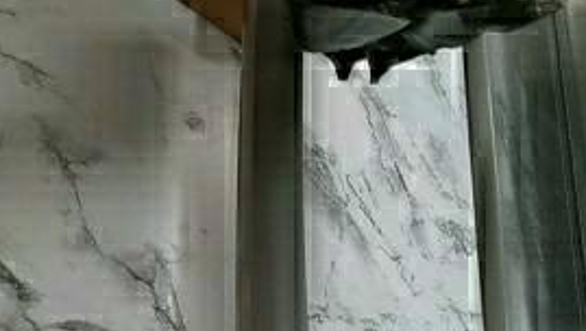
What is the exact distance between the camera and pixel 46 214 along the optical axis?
6.31 inches

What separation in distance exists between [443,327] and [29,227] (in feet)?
0.572

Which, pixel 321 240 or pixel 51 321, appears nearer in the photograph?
pixel 51 321

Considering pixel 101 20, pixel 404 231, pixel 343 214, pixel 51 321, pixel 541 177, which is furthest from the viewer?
pixel 541 177

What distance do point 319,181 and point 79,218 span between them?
3.75 inches

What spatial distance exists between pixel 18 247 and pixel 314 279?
10.2cm

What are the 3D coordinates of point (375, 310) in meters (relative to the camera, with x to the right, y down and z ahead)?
(0.030, 0.052, 0.243)

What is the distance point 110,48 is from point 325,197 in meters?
0.093

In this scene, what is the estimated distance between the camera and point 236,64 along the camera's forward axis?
0.220 m

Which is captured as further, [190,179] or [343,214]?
[343,214]

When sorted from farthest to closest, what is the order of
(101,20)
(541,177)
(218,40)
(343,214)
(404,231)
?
(541,177), (404,231), (343,214), (218,40), (101,20)

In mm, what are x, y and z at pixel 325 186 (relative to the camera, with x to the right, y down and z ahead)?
(12, 7, 239)

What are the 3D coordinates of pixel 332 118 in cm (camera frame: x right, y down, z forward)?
(1.4, -1.7, 25.1)

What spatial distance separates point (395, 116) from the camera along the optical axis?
0.281m

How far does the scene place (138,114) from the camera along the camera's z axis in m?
0.187

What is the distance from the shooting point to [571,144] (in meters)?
0.308

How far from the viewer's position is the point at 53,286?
6.19 inches

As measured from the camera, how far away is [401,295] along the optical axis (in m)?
0.256

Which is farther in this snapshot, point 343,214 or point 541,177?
point 541,177

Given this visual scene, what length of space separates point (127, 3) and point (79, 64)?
0.090 ft

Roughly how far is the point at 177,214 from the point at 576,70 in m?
0.213

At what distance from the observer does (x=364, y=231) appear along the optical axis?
249 millimetres

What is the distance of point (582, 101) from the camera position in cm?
31.3
